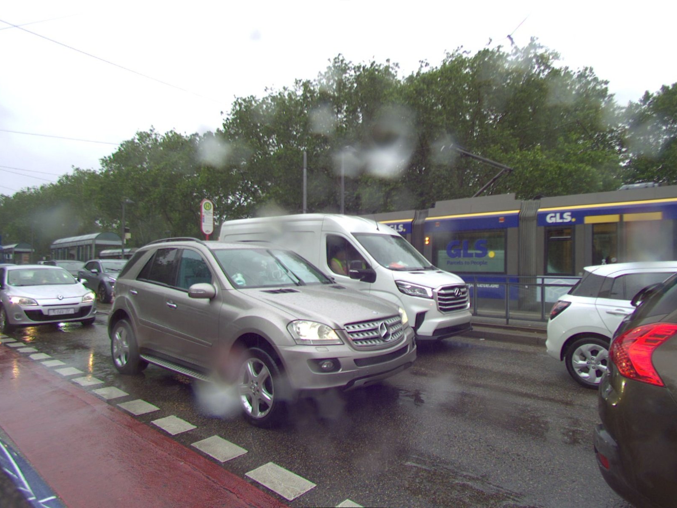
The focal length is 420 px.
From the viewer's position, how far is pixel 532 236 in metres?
11.1

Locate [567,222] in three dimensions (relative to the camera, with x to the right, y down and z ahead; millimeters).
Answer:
(5750, -755, 10487)

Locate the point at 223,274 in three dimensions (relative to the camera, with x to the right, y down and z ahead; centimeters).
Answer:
(-120, 21, 445)

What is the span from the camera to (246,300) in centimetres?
405

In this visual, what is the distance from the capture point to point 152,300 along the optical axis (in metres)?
5.05

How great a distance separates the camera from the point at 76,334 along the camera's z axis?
29.7ft

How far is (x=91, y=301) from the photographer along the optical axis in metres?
9.95

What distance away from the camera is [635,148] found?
4201 cm

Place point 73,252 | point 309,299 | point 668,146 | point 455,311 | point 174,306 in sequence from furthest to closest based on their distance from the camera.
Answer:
1. point 668,146
2. point 73,252
3. point 455,311
4. point 174,306
5. point 309,299

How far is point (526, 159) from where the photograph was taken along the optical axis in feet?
97.8

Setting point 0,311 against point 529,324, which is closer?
point 529,324

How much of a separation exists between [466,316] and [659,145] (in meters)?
47.0

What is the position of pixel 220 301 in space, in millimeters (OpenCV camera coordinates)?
(-1216, 474, 4374)

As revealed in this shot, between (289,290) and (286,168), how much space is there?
3843cm

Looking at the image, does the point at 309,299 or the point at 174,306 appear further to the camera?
the point at 174,306

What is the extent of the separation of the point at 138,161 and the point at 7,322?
6091 centimetres

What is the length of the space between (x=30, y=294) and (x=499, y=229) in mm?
11437

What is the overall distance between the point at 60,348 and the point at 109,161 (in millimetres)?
72841

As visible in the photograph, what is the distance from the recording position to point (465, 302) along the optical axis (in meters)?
6.94

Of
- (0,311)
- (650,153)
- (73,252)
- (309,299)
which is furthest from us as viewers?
(650,153)

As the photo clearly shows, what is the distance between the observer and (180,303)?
4.64m

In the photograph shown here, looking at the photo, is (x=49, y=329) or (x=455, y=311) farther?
(x=49, y=329)

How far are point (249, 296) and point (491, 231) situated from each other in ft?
30.8
